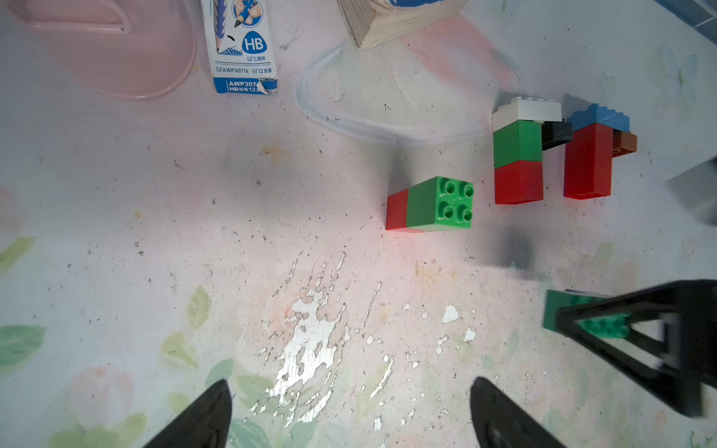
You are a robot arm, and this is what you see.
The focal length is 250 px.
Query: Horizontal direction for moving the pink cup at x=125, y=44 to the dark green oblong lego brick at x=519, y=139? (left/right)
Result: right
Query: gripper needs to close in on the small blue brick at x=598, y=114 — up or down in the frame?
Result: up
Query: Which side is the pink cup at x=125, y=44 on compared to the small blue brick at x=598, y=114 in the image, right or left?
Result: left
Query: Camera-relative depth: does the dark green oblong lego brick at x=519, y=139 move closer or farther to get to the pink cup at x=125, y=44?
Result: closer
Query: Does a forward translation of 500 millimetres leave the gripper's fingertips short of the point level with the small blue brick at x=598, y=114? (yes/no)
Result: no
